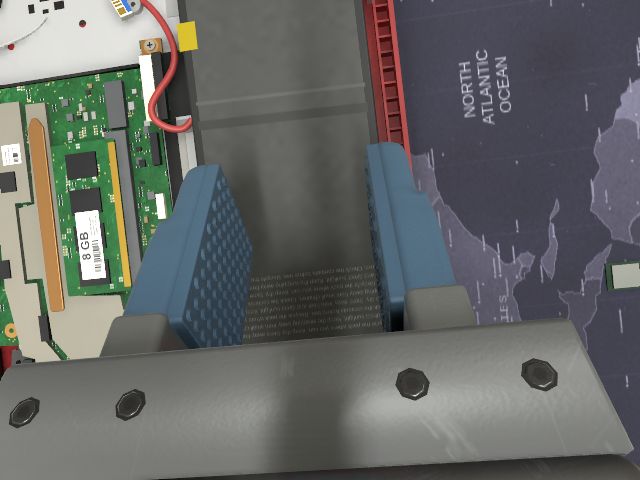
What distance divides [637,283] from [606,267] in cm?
1.4

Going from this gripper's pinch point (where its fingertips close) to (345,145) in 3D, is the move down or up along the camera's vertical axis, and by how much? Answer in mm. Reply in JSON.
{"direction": "up", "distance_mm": 28}

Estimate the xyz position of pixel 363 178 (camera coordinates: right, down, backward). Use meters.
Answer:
(0.018, -0.026, -0.177)

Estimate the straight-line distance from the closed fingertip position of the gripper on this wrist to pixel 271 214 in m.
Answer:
0.053

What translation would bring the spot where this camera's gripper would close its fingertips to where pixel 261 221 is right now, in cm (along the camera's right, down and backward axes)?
(-2.0, 0.3, -5.1)

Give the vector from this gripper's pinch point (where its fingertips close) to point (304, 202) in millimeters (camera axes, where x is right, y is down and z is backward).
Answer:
(-1, -5, -49)

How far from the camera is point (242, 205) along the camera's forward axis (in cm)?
18.2

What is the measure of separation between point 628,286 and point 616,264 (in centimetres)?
1.0

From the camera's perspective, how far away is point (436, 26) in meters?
0.190

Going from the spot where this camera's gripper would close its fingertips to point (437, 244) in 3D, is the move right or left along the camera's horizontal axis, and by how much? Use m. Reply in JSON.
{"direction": "right", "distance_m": 0.030}

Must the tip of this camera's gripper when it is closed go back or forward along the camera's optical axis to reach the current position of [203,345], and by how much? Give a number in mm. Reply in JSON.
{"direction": "back", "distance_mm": 38}

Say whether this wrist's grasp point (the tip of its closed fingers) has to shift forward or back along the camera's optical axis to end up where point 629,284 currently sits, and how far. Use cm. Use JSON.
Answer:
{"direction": "forward", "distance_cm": 5.2}

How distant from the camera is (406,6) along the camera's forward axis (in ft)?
0.626

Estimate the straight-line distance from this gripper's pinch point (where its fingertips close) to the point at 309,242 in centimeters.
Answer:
5.1

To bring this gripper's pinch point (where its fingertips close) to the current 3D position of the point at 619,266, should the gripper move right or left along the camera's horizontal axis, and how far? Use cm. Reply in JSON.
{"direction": "right", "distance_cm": 13.6}

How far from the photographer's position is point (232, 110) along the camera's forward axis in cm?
18.2

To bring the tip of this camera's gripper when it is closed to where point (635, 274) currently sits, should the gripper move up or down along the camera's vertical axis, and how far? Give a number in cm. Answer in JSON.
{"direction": "down", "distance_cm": 2.6}

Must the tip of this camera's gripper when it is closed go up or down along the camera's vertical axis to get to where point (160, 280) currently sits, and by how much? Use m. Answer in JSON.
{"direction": "down", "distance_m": 0.020}

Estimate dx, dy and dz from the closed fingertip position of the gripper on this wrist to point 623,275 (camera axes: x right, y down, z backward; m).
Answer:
(0.137, 0.027, -0.052)

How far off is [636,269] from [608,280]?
0.47 inches
